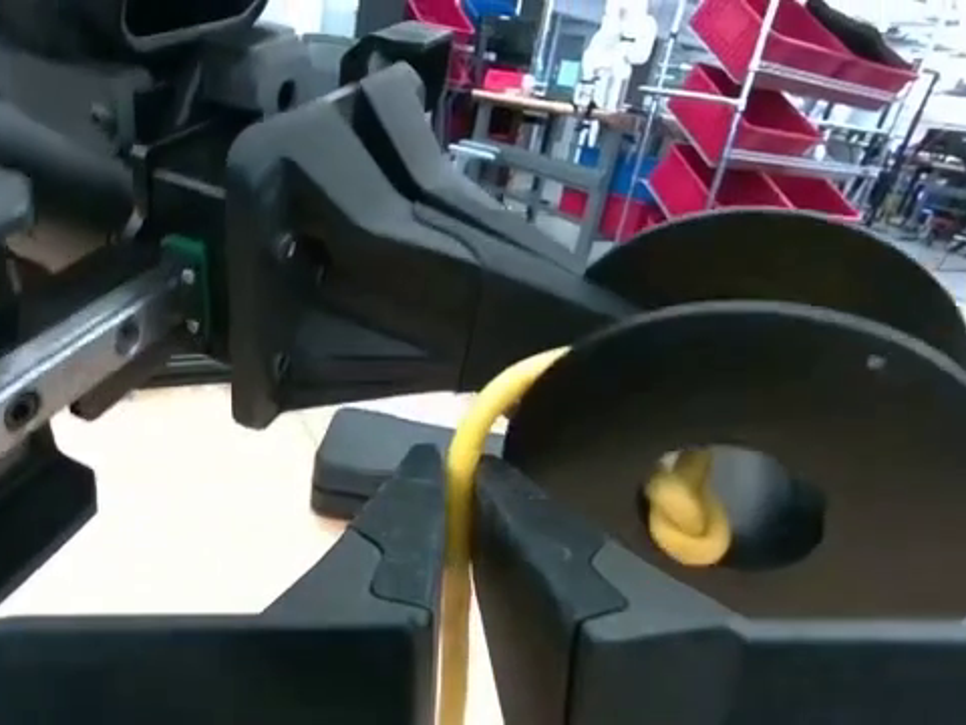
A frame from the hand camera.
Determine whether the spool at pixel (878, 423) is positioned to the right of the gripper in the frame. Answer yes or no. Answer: yes
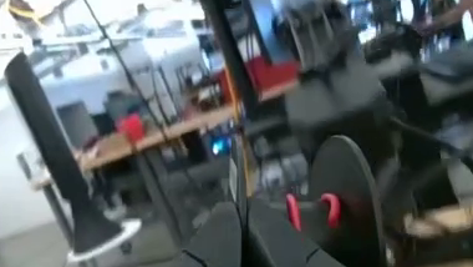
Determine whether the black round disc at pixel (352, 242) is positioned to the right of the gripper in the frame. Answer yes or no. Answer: yes
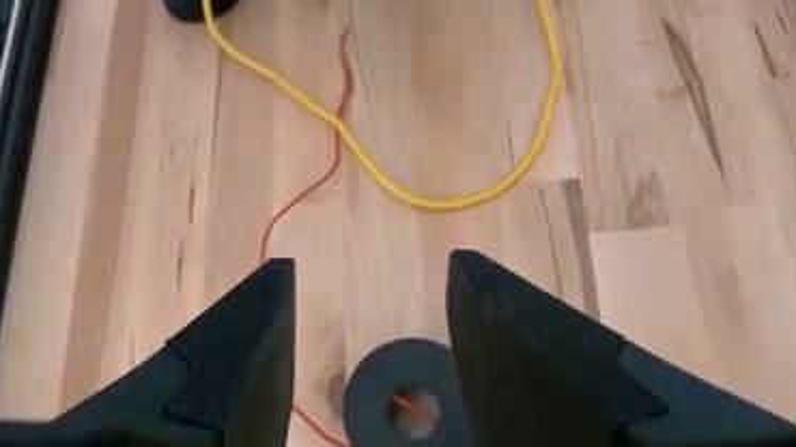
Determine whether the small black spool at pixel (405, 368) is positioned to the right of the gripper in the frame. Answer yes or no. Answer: yes
